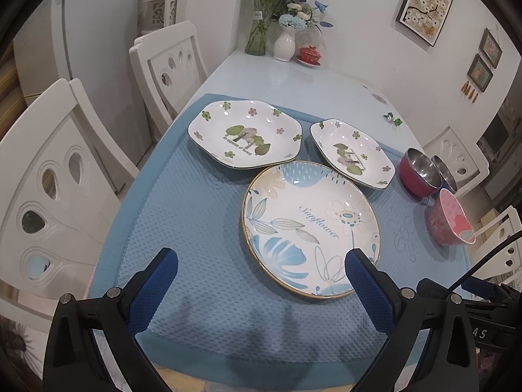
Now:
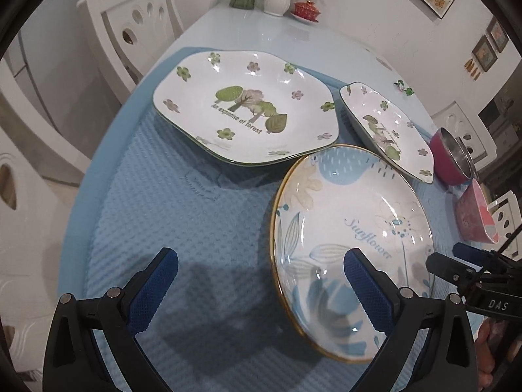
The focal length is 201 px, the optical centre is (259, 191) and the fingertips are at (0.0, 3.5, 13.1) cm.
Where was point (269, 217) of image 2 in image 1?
[244, 195]
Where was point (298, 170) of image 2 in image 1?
[267, 174]
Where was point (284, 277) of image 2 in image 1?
[249, 226]
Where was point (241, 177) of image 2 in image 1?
[235, 178]
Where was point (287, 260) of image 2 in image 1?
[254, 221]
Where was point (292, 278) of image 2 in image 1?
[255, 231]
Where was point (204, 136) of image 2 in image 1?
[216, 154]
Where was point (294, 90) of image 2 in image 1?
[278, 128]
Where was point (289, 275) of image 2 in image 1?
[254, 229]
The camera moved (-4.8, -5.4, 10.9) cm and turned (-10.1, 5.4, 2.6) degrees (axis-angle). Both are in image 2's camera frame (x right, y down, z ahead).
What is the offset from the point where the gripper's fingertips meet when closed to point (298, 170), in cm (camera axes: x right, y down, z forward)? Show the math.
Match in image 1: (267, 174)
Lens distortion: small
Corrected for the turn = (267, 174) rotated by (10.1, -5.4, -2.6) degrees = (246, 137)
Parallax in x = 246 − 298 = -52 px
Pixels from centre = 246 − 259 = -13 px
Depth = (focal length × move right − pixels from centre × move ahead) ÷ parallax = (201 × (-4.8) − (-13) × 10.9) ÷ (-52) = (-964.8 − (-141.7)) ÷ (-52) = -823.1 ÷ (-52) = 15.8 cm
Right of the camera = (x − centre x) × depth ÷ focal length = (298 − 259) × 15.8 ÷ 201 = 3.1 cm
Down from the camera = (y − centre y) × depth ÷ focal length = (170 − 191) × 15.8 ÷ 201 = -1.7 cm
From the fingertips = (right, down, depth) − fingertips = (3.1, -1.7, 15.8) − (0.0, 3.5, 13.1) = (3.1, -5.2, 2.7) cm
Between the fingers? no
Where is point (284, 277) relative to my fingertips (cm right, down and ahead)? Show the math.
Match in image 1: (249, 226)
Lens distortion: small
Corrected for the turn = (249, 226) rotated by (10.1, -5.4, -2.6) degrees = (231, 191)
Parallax in y = 191 − 277 = -86 px
Pixels from centre = 191 − 191 = 0 px
Depth = (focal length × move down − pixels from centre × move ahead) ÷ parallax = (201 × (-5.4) − 0 × 10.9) ÷ (-86) = (-1085.4 − 0) ÷ (-86) = -1085.4 ÷ (-86) = 12.6 cm
Right of the camera ≈ 1.7 cm
Down from the camera ≈ 5.8 cm
From the fingertips = (right, down, depth) − fingertips = (1.7, 5.8, 12.6) − (0.0, 3.5, 13.1) = (1.7, 2.3, -0.5) cm
Between the fingers? no
